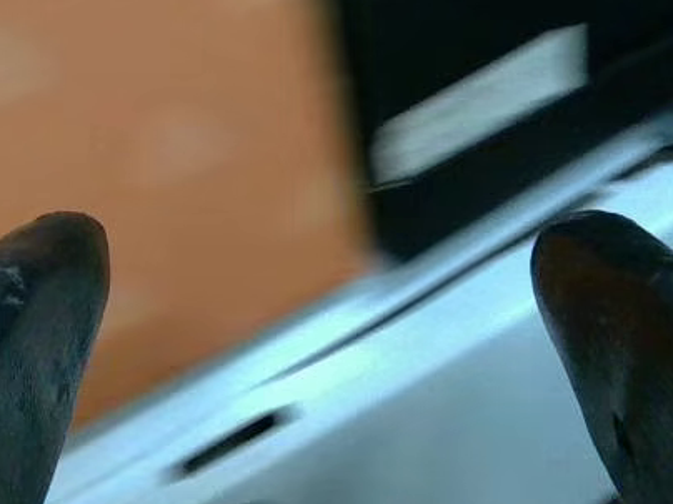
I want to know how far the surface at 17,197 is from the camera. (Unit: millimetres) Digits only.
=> 136
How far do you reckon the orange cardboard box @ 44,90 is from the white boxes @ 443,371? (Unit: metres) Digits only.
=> 0.140
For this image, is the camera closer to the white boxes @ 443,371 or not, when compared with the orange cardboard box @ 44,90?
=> no
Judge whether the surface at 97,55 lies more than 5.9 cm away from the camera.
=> yes
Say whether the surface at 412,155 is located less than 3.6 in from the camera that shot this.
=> no
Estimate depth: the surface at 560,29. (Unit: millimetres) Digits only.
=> 196
